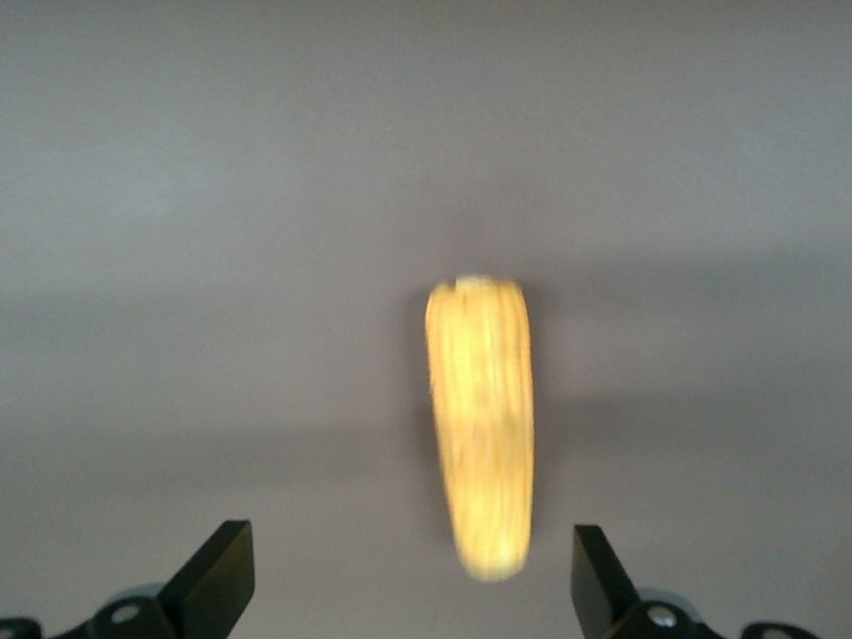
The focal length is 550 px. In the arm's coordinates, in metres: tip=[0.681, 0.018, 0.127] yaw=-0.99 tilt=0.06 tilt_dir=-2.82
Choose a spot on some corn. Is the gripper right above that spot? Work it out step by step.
Corn: at (481, 436)
Spot straight below the gripper: (433, 421)
Offset right in the image ≈ 0.024 m
Offset up in the image ≈ -0.004 m
Image right, in the arm's axes = (cos(yaw), sin(yaw)) = (cos(-0.99), sin(-0.99)) = (0.549, -0.836)
Image up, in the arm's axes = (-sin(yaw), cos(yaw)) = (0.836, 0.549)
Move = offset right × image right + offset up × image up = 0.024 × (0.549, -0.836) + (-0.004) × (0.836, 0.549) = (0.010, -0.022) m
Target = tip + move = (0.681, 0.018) + (0.010, -0.022) = (0.691, -0.004) m
Distance to move = √(0.010² + (-0.022)²) = 0.024 m
Lined up (within 0.02 m)? 0.024 ≥ 0.02, so no
